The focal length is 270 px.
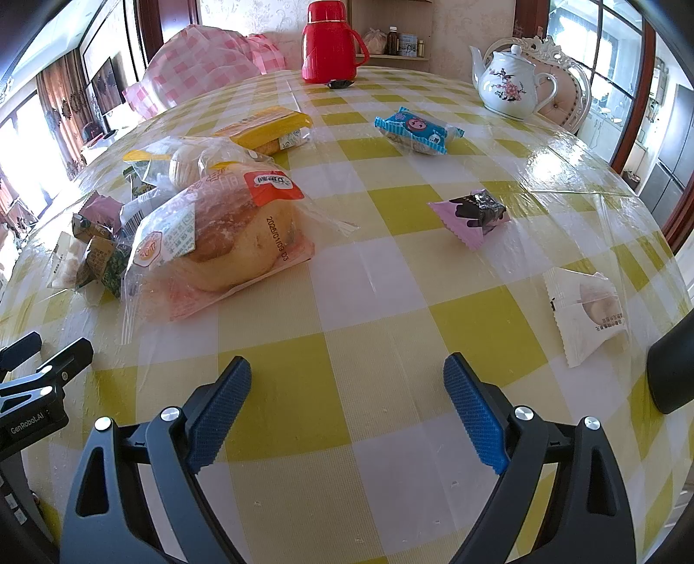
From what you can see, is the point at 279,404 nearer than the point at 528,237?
Yes

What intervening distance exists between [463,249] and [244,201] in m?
0.140

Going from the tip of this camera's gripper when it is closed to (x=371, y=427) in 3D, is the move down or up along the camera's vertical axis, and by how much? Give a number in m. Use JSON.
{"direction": "down", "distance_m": 0.025}

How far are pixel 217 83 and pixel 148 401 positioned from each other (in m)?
1.274

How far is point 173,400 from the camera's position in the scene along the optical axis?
111mm

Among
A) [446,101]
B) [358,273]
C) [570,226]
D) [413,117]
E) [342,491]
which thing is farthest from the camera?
[446,101]

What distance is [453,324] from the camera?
0.136 metres

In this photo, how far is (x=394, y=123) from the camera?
22.8 cm

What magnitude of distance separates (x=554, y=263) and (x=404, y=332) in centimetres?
14.0

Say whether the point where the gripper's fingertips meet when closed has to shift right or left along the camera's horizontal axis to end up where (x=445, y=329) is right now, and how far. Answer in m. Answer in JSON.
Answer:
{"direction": "right", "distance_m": 0.050}

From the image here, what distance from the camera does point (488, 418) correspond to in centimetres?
6.9

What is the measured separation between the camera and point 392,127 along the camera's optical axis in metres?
0.229

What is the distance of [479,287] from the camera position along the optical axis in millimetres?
149

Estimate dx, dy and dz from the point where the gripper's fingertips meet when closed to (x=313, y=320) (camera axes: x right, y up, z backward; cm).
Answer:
(-1.9, 2.0, -1.1)

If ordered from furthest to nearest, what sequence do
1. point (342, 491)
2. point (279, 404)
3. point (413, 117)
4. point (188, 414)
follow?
point (413, 117)
point (279, 404)
point (342, 491)
point (188, 414)

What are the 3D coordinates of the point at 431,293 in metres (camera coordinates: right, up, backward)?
(0.047, -0.003, -0.148)

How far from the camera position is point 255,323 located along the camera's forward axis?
0.139 metres

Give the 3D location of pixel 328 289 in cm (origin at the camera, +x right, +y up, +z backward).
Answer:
(-1.2, 0.0, -15.1)

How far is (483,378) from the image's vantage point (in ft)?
0.383

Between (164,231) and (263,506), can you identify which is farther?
(164,231)

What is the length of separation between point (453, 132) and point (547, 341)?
0.238 metres

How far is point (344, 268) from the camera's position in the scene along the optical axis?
0.160 meters

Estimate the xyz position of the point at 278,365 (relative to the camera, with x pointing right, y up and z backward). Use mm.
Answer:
(-35, -38, -125)

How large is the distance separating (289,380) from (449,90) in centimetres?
68.6

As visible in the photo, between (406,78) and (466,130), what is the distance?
41.5 centimetres

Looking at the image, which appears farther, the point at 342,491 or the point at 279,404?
the point at 279,404

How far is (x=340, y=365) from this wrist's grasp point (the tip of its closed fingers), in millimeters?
6
